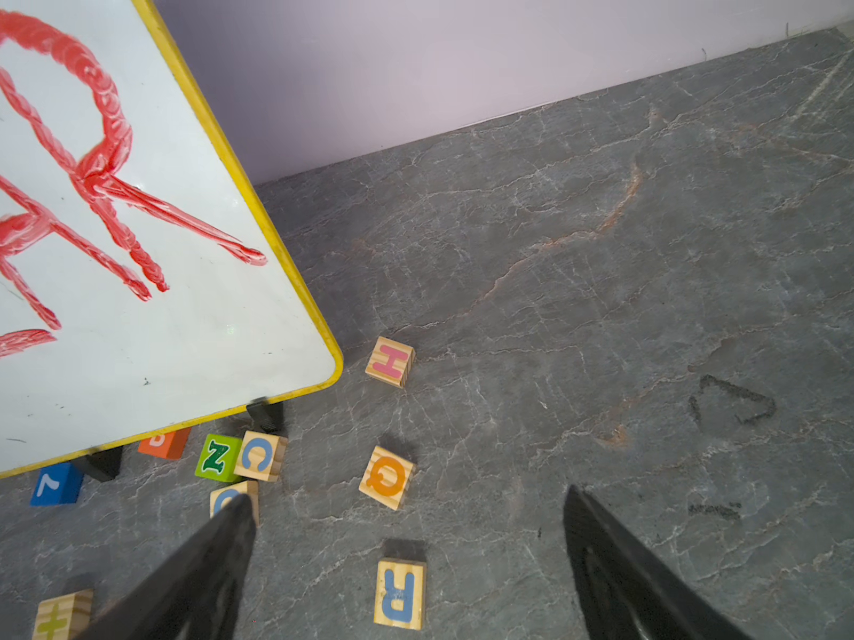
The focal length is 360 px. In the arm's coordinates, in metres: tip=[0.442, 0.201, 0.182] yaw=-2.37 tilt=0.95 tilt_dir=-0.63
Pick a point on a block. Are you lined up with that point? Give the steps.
Block: at (400, 576)
Where the gripper would land if it went straight down: (464, 512)
Offset right in the image ≈ -0.041 m
Offset up in the image ≈ -0.033 m
Image right, in the arm's axes = (cos(yaw), sin(yaw)) = (cos(-2.37), sin(-2.37)) = (-0.717, -0.697)
Image up, in the arm's axes = (-sin(yaw), cos(yaw)) = (0.697, -0.717)
Move = offset right × image right + offset up × image up = -0.041 × (-0.717, -0.697) + (-0.033) × (0.697, -0.717) = (0.006, 0.052) m
Target = tip + move = (0.442, 0.201) + (0.006, 0.052) = (0.448, 0.253) m
Length of the move = √(0.006² + 0.052²) = 0.052 m
Lined up (within 0.02 m)? 0.052 ≥ 0.02, so no
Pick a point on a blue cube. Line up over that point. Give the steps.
Blue cube: at (58, 487)
Where the gripper would land if it went straight down: (464, 512)
Offset right in the image ≈ -0.321 m
Offset up in the image ≈ 0.011 m
Image right, in the arm's axes = (cos(yaw), sin(yaw)) = (cos(-2.37), sin(-2.37)) = (-0.717, -0.697)
Image up, in the arm's axes = (-sin(yaw), cos(yaw)) = (0.697, -0.717)
Move = offset right × image right + offset up × image up = -0.321 × (-0.717, -0.697) + 0.011 × (0.697, -0.717) = (0.238, 0.216) m
Target = tip + move = (0.442, 0.201) + (0.238, 0.216) = (0.680, 0.417) m
Length of the move = √(0.238² + 0.216²) = 0.321 m
Already lined up (within 0.02 m)? 0.321 ≥ 0.02, so no
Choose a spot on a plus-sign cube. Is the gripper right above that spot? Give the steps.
Plus-sign cube: at (65, 614)
Where the gripper would land if it went straight down: (464, 512)
Offset right in the image ≈ -0.278 m
Offset up in the image ≈ -0.064 m
Image right, in the arm's axes = (cos(yaw), sin(yaw)) = (cos(-2.37), sin(-2.37)) = (-0.717, -0.697)
Image up, in the arm's axes = (-sin(yaw), cos(yaw)) = (0.697, -0.717)
Move = offset right × image right + offset up × image up = -0.278 × (-0.717, -0.697) + (-0.064) × (0.697, -0.717) = (0.155, 0.240) m
Target = tip + move = (0.442, 0.201) + (0.155, 0.240) = (0.597, 0.441) m
Length of the move = √(0.155² + 0.240²) = 0.286 m
Lined up (within 0.02 m)? 0.286 ≥ 0.02, so no
